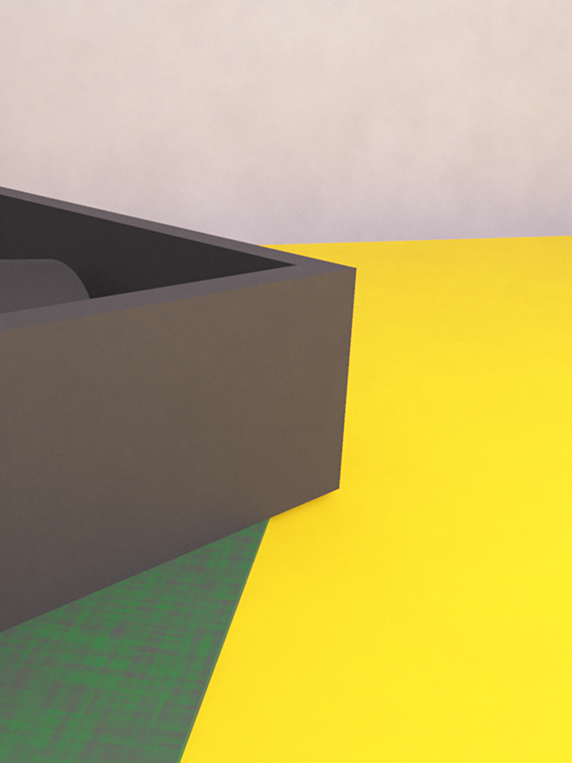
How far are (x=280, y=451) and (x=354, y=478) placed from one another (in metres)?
0.052

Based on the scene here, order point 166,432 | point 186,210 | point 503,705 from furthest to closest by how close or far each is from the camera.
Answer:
point 186,210, point 166,432, point 503,705

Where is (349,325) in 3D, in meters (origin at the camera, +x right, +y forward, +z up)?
(0.020, 0.309, 0.018)

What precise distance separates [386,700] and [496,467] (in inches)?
5.95

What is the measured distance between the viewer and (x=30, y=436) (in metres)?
0.229

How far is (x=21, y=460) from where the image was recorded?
22.9 cm

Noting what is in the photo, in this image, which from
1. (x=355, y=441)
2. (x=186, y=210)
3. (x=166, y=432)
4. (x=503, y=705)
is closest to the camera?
(x=503, y=705)

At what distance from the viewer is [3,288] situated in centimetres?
32.6

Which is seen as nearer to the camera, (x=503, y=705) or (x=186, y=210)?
(x=503, y=705)

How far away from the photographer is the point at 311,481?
0.315m

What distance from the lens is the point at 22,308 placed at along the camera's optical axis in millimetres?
327

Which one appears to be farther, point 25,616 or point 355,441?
point 355,441

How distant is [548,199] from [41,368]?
2.670 ft

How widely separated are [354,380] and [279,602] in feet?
0.651

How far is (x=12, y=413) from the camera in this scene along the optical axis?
0.733ft

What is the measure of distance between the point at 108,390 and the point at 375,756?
0.347 ft

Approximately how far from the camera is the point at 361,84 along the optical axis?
83.5 centimetres

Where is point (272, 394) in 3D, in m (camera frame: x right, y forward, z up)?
(-0.004, 0.289, -0.004)

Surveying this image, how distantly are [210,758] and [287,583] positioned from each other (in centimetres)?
7.5

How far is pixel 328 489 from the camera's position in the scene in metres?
0.323

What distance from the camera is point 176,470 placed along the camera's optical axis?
0.268m

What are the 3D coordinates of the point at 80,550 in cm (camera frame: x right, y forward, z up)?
(-5.2, 24.9, -4.3)
